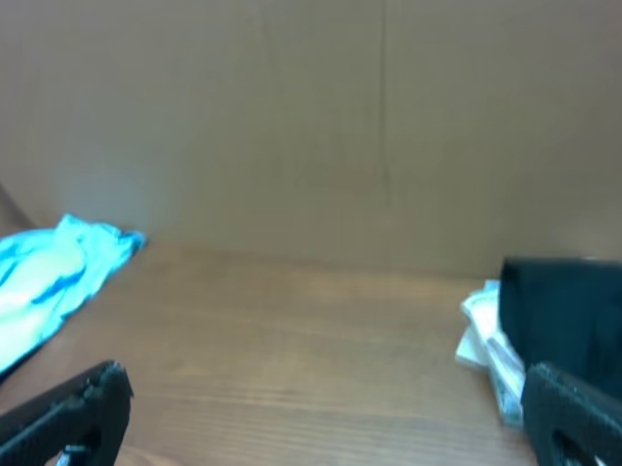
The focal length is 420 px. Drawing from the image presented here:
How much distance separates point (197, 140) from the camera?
0.659m

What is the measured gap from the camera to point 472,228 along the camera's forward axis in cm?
59.6

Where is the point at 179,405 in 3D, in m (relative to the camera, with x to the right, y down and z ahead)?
(-0.168, 0.221, 0.542)

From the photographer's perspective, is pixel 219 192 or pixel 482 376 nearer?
pixel 482 376

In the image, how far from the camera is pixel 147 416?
0.534 metres

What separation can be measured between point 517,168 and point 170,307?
56.6cm

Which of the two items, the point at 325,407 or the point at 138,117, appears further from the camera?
the point at 138,117

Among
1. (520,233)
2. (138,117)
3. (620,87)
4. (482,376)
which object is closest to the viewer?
(620,87)

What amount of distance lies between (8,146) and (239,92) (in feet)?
1.788

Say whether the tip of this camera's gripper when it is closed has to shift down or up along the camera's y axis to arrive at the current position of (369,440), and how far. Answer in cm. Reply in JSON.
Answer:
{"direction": "down", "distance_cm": 19.8}

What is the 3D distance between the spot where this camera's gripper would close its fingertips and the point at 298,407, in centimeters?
45.8

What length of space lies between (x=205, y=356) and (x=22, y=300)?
0.348 metres

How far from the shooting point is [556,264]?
478 millimetres

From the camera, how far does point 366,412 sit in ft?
1.634

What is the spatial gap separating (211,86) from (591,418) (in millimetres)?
601

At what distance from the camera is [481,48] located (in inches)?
17.66

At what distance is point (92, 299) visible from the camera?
750 mm

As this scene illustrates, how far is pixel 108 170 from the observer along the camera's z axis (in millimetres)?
773

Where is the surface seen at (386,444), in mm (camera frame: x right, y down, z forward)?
(84, 235, 462)

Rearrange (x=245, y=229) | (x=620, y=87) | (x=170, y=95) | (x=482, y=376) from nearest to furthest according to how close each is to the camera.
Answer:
(x=620, y=87) → (x=482, y=376) → (x=170, y=95) → (x=245, y=229)

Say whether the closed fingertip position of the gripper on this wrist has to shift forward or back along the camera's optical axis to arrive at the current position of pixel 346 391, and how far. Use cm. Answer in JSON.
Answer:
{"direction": "forward", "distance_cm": 43.1}

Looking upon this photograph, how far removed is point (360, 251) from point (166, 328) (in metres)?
0.331

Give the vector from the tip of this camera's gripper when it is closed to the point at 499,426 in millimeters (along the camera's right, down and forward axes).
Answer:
(207, 181, 364)

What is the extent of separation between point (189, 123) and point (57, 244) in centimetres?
42.6

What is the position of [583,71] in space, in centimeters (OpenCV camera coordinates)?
(28.9, -17.1, 43.1)

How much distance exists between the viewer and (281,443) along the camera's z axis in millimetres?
481

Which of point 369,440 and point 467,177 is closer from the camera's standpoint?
point 369,440
